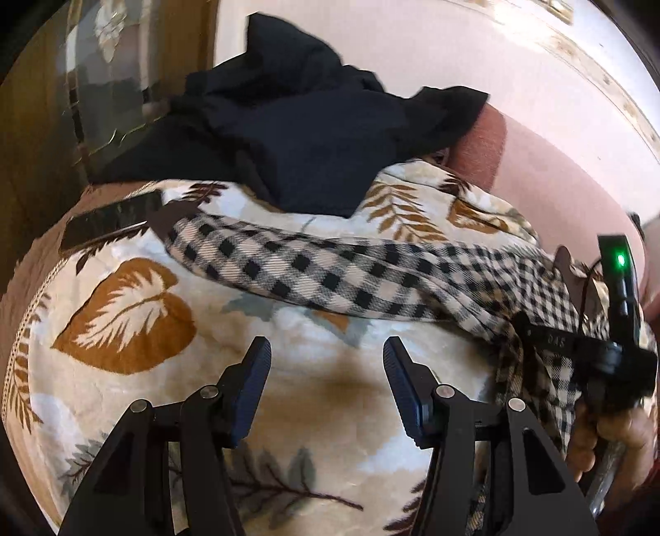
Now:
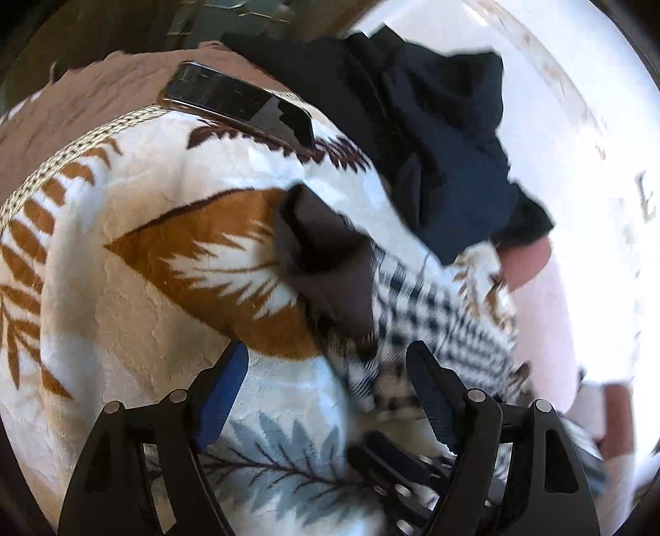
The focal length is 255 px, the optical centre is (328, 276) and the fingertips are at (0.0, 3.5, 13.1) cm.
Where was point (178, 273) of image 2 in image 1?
[80, 344]
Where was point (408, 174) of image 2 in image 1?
[244, 169]
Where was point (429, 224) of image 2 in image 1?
[283, 193]
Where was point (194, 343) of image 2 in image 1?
[89, 379]
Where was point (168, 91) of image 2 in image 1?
[62, 247]
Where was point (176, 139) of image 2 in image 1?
[71, 272]
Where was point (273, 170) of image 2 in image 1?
[123, 251]
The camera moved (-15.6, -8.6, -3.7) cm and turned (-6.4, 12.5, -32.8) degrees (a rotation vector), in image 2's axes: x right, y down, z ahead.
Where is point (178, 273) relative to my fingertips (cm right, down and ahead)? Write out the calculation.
Same point in image 1: (80, 344)
Lens distortion: too large to triangulate
Estimated depth ≈ 12.1 cm
Right of the camera ≈ -8.1 cm
Down from the camera ≈ -0.2 cm
Offset = (right, down, depth) − fingertips = (-8.1, -0.2, 12.1) − (0.0, 3.5, 13.1) = (-8.1, -3.7, -1.0) cm
Would the fingertips close on that exact spot? no
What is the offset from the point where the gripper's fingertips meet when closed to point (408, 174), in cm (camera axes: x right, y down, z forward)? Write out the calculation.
Same point in image 1: (244, 169)
Lens distortion: too large to triangulate
Estimated depth ≈ 27.4 cm
Right of the camera ≈ 9.5 cm
Down from the camera ≈ -12.1 cm
Offset = (right, down, depth) − fingertips = (9.5, -12.1, 27.4) − (0.0, 3.5, 13.1) = (9.5, -15.6, 14.3) cm
Would the fingertips close on that exact spot? no
